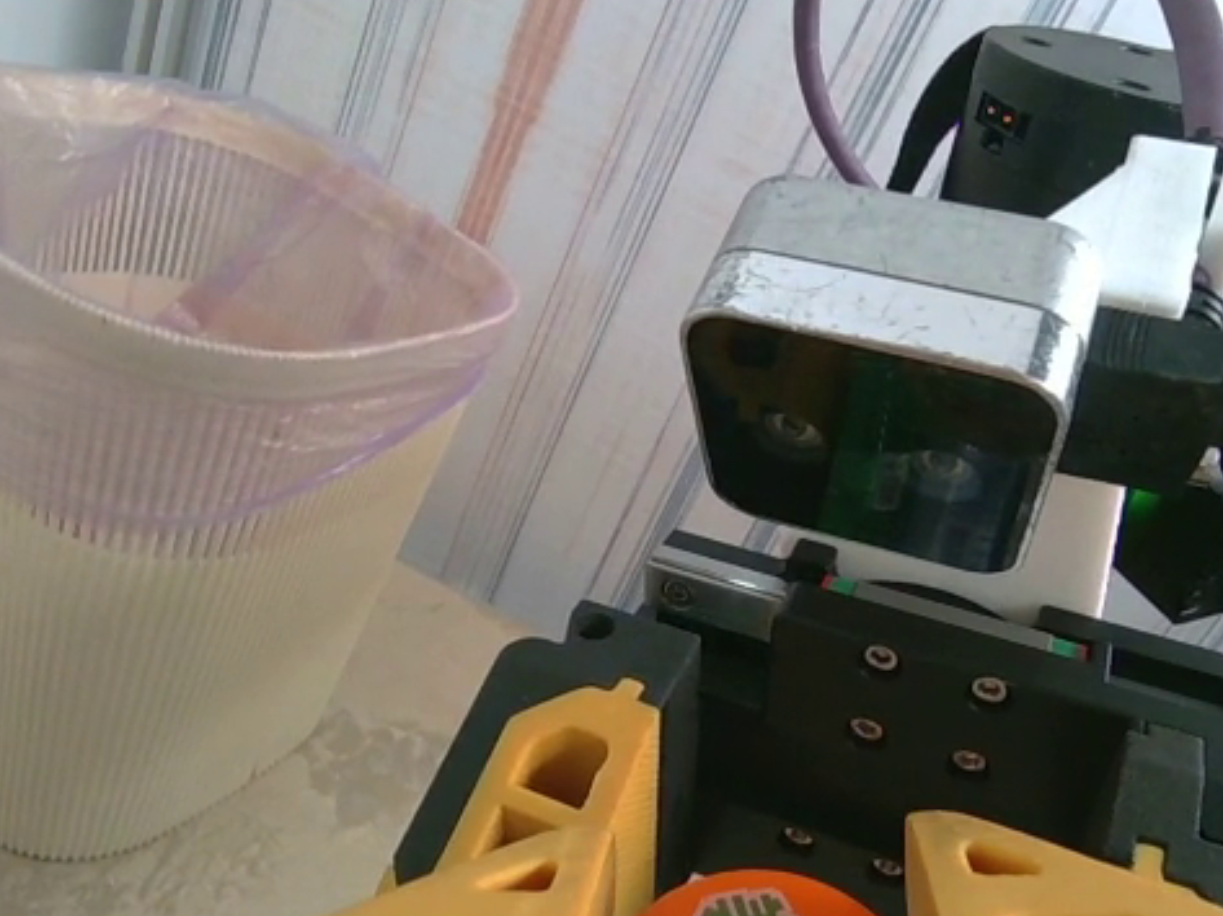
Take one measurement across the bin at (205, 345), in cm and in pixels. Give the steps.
True size ≈ 37.0 cm
Edge pixels: (221, 99), (221, 798)
Size in the image = 798 - 99 = 699 px
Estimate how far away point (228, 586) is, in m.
0.402
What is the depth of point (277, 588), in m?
0.423
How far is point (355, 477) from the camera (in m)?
0.417
